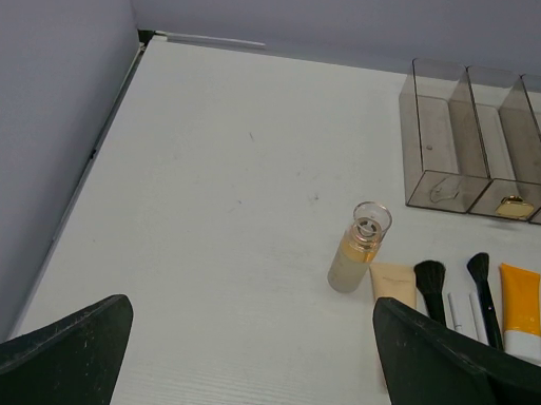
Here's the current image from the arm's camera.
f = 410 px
(1) To check whether a tray fits between them, you run a ruler from the black brush near (479, 265) toward the beige tube near (392, 281). Which way in the picture does it point, left or right?
A: left B: right
Solution: A: left
(2) Asked which side of the beige tube near (392, 281) the black brush near (479, 265) is on, which answer would be a lie, left or right?
A: left B: right
Solution: A: left
